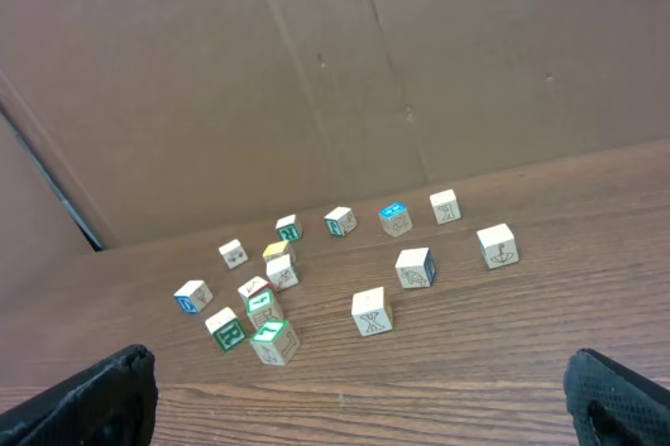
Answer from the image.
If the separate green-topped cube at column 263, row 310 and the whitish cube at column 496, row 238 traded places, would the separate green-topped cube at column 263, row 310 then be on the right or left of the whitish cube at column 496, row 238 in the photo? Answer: right
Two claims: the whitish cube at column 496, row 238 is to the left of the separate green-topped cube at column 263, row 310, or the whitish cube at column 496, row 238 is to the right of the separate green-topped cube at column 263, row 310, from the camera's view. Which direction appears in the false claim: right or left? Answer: left
